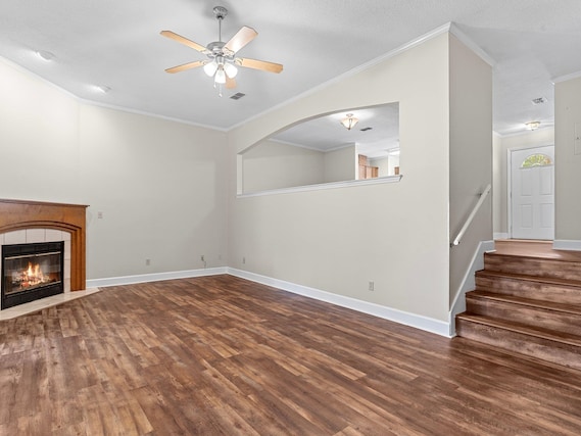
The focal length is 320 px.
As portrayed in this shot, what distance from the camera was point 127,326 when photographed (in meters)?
3.54

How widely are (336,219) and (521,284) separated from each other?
2.25 meters

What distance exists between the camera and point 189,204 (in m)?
6.55

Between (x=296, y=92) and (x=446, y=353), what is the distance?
4.12 meters

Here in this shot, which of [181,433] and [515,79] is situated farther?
[515,79]

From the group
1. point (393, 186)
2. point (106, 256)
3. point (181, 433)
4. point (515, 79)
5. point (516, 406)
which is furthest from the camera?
point (106, 256)

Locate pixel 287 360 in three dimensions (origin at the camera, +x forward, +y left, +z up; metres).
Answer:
(2.74, 0.03, -1.24)

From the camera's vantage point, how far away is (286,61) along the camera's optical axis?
4.09 meters

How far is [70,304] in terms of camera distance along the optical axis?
172 inches

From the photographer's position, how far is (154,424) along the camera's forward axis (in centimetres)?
185

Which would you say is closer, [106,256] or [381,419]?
[381,419]

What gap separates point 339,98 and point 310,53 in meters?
0.87

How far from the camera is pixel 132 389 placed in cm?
222

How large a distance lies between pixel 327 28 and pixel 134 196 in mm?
4455

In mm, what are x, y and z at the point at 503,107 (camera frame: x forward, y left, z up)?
(5813, -3801, 1971)

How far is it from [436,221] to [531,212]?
518cm

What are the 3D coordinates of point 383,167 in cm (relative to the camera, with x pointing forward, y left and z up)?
(1050, -303, 164)

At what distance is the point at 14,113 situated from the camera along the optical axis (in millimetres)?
4252

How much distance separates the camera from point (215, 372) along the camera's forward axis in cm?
251

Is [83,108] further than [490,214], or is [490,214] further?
[83,108]

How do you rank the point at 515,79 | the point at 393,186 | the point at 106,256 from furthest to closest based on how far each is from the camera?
the point at 106,256 → the point at 515,79 → the point at 393,186

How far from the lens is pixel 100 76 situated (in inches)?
174

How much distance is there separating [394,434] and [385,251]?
94.4 inches
